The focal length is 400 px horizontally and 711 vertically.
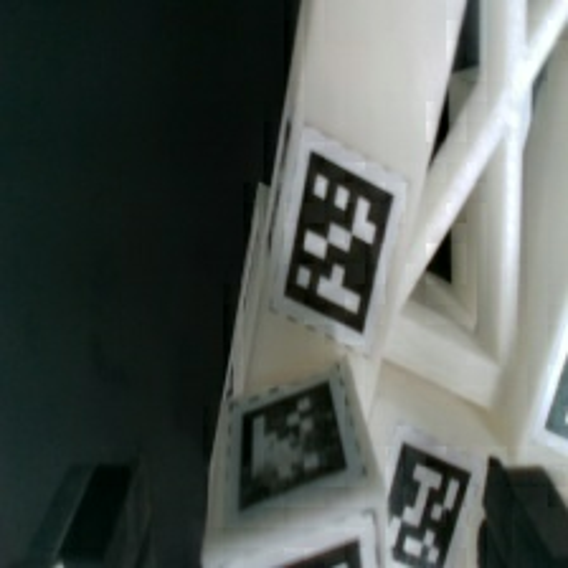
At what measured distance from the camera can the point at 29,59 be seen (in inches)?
6.63

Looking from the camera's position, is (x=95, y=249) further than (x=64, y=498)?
Yes

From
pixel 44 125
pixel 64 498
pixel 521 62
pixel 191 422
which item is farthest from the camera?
pixel 191 422

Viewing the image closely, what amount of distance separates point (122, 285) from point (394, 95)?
0.477 feet

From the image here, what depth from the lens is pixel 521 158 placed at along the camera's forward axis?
0.333ft

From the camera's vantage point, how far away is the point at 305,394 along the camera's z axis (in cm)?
9.1

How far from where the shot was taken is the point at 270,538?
0.224 feet

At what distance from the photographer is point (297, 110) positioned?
8.7cm

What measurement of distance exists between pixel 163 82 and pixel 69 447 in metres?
0.12

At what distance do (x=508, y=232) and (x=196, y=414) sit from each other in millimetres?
152

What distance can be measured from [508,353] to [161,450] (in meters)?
0.16

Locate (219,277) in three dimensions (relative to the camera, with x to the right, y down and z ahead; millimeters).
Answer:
(-33, 0, 193)

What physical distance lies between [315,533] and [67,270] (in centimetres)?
16.1

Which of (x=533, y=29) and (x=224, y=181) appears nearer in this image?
(x=533, y=29)

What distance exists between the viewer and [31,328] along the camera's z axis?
19.0 cm

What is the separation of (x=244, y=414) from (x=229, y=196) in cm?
10.4

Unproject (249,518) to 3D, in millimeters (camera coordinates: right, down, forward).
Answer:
(-7, 24, 71)

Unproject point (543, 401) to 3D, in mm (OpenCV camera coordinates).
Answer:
(67, 18, 105)

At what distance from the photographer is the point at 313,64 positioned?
8.6 centimetres

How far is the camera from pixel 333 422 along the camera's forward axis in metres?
0.08

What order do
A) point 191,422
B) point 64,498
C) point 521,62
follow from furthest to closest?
1. point 191,422
2. point 521,62
3. point 64,498

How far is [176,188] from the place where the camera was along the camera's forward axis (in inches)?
7.22

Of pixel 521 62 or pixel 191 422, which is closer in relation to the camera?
pixel 521 62
